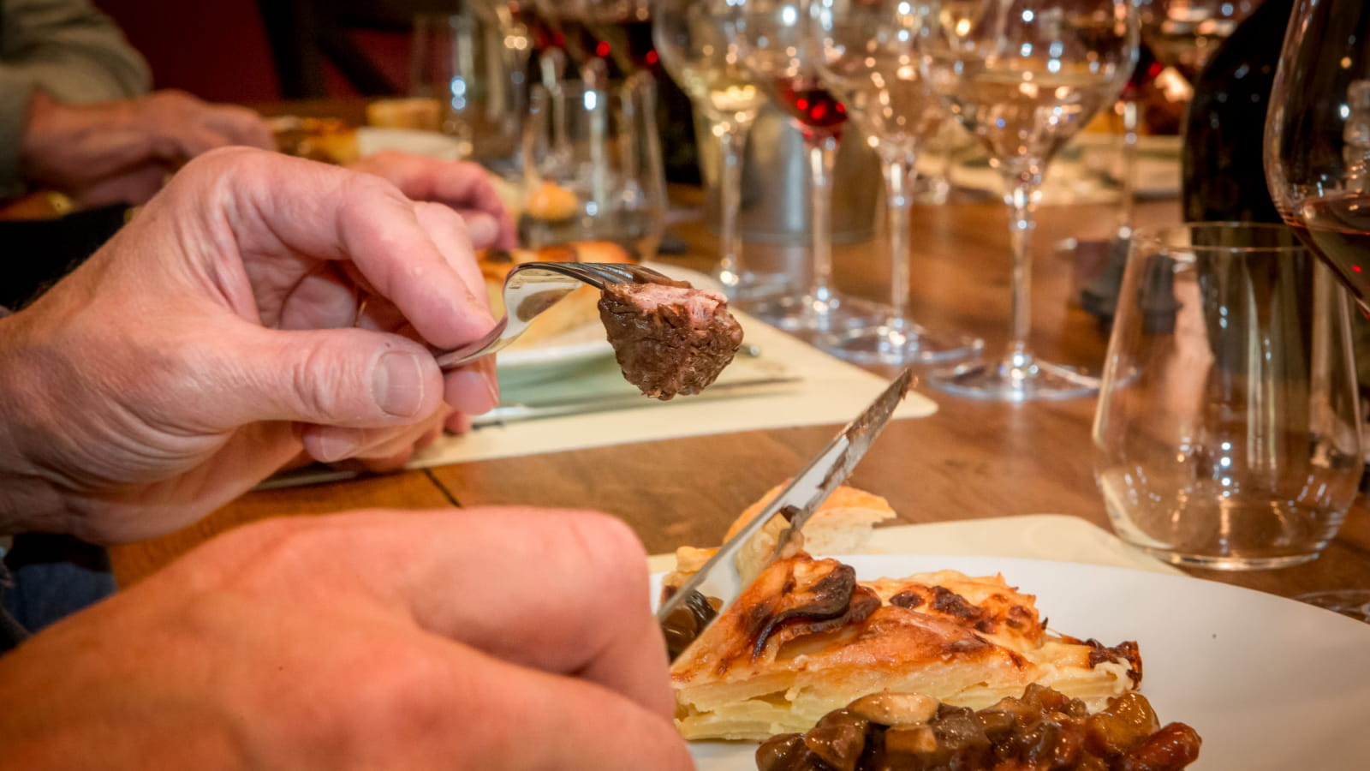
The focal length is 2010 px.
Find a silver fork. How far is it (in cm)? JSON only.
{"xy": [541, 298], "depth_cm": 54.2}
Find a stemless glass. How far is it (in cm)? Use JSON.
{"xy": [1228, 401], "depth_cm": 61.2}
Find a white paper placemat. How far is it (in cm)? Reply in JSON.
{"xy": [654, 417], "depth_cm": 82.2}
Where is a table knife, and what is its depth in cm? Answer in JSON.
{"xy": [785, 504], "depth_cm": 48.6}
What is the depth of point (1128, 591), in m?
0.559
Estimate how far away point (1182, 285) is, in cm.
61.3
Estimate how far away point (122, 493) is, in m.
0.669
